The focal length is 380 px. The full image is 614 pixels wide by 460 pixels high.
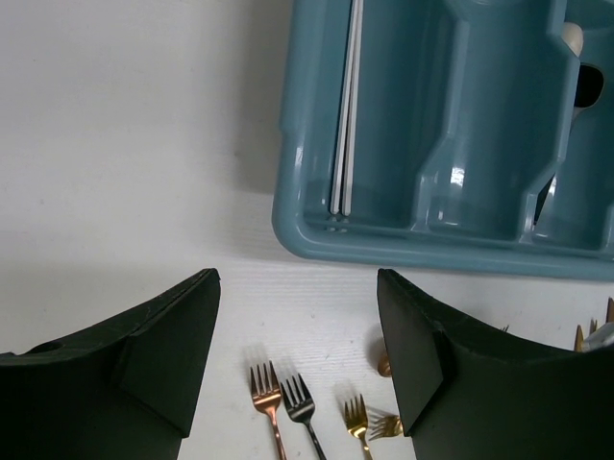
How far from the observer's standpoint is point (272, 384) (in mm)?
348

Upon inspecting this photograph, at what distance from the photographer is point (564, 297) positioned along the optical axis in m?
0.455

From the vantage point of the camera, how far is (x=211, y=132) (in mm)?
318

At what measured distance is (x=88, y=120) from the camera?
291mm

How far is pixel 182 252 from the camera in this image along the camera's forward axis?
12.53 inches

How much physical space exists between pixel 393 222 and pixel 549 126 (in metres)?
0.170

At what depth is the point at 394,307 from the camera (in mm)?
115

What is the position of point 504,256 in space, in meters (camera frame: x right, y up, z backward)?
(0.162, -0.022, -0.304)

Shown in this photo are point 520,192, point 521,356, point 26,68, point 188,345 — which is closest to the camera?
point 521,356

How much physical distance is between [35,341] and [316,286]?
0.233 metres

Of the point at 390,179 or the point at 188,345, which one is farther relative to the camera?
the point at 390,179

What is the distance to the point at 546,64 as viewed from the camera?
34.9 centimetres

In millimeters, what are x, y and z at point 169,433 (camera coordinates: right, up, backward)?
(-36, -53, -96)

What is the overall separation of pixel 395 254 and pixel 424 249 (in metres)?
0.025

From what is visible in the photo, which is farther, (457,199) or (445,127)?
(457,199)

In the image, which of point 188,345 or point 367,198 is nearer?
point 188,345

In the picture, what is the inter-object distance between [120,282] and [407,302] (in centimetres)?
27.3

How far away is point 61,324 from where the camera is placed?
0.295 metres

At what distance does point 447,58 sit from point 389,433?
369 millimetres

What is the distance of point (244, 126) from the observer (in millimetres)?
326

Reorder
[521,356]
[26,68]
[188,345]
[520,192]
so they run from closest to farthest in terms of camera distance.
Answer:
[521,356]
[188,345]
[26,68]
[520,192]

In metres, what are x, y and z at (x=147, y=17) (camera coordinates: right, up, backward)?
(-0.126, 0.168, -0.298)

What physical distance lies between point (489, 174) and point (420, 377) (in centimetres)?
34.8
